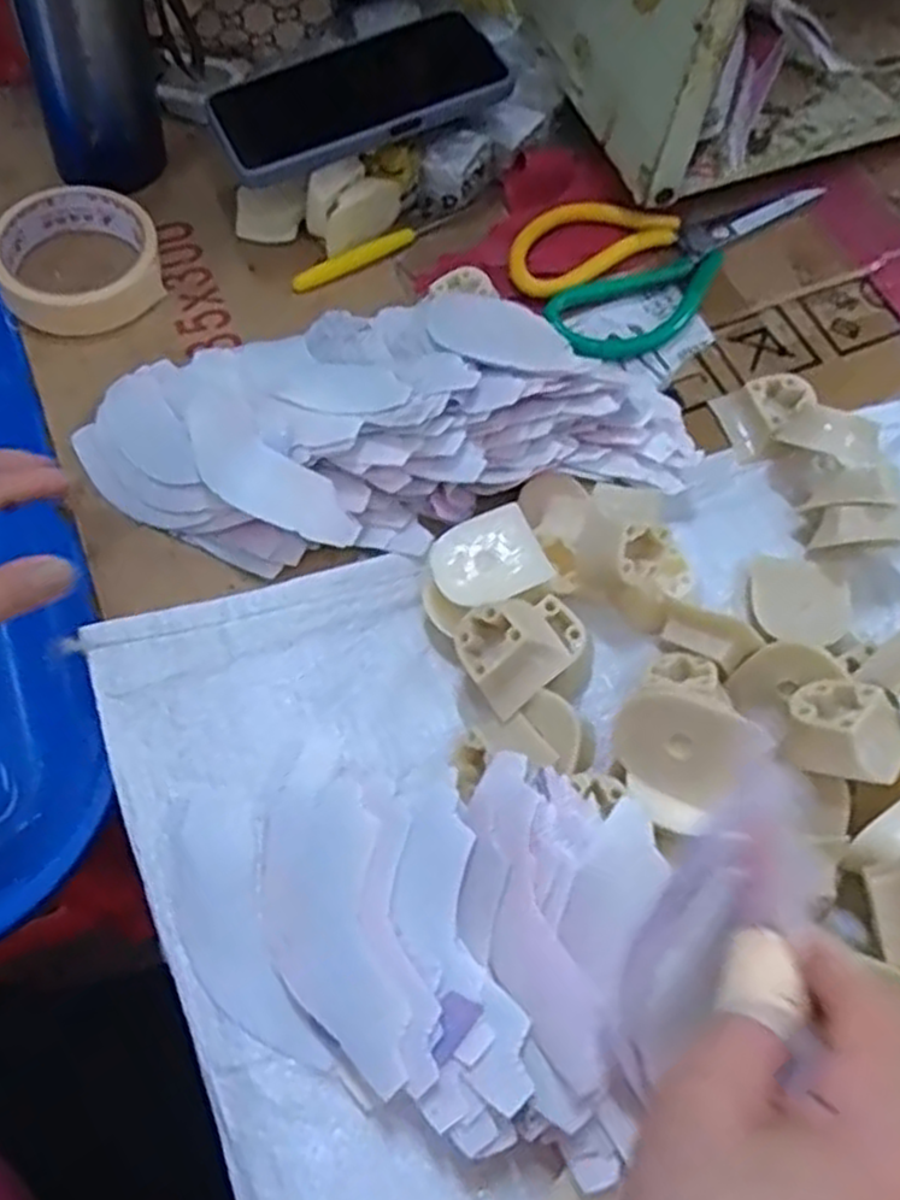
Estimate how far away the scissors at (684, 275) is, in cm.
51.7
